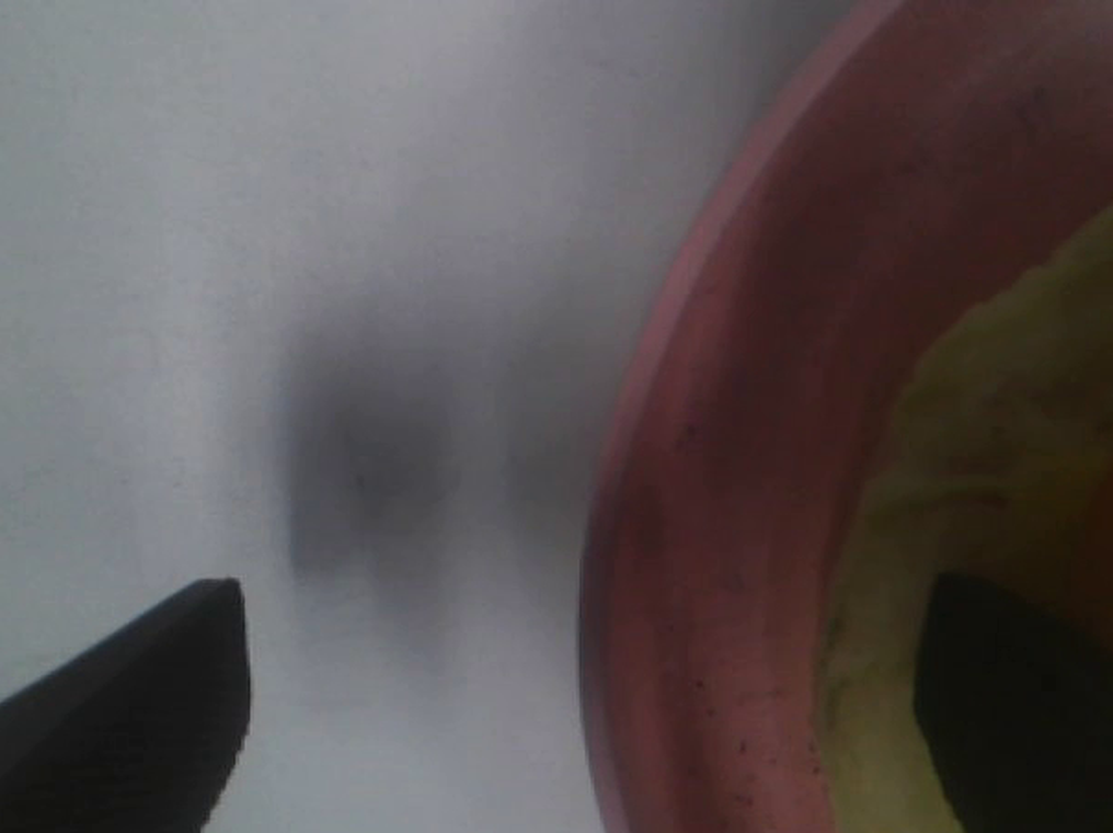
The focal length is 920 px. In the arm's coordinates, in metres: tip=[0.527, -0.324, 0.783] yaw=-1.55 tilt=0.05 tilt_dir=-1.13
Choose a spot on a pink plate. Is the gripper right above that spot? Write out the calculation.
Pink plate: at (734, 550)
Where the gripper would land: (574, 545)
Gap right in the picture ≈ 0.020 m
Gap up in the picture ≈ 0.009 m
Picture right, in the arm's axes = (cos(yaw), sin(yaw)) = (cos(-1.55), sin(-1.55)) = (0.021, -1.000)
Picture up, in the arm's axes = (-sin(yaw), cos(yaw)) = (1.000, 0.021)
Move = gap right * picture right + gap up * picture up = 0.020 * (0.021, -1.000) + 0.009 * (1.000, 0.021) = (0.009, -0.020) m
Goal = tip + move = (0.527, -0.324) + (0.009, -0.020) = (0.536, -0.344) m
Distance to move = sqrt(0.009^2 + (-0.020)^2) = 0.022 m
Lined up (within 0.02 m)? 0.022 >= 0.02, so no
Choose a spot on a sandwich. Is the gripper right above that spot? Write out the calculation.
Sandwich: at (990, 423)
Where the gripper would land: (574, 545)
Gap right in the picture ≈ 0.052 m
Gap up in the picture ≈ 0.029 m
Picture right, in the arm's axes = (cos(yaw), sin(yaw)) = (cos(-1.55), sin(-1.55)) = (0.021, -1.000)
Picture up, in the arm's axes = (-sin(yaw), cos(yaw)) = (1.000, 0.021)
Move = gap right * picture right + gap up * picture up = 0.052 * (0.021, -1.000) + 0.029 * (1.000, 0.021) = (0.030, -0.051) m
Goal = tip + move = (0.527, -0.324) + (0.030, -0.051) = (0.557, -0.375) m
Distance to move = sqrt(0.030^2 + (-0.051)^2) = 0.059 m
Lined up (within 0.02 m)? 0.059 >= 0.02, so no
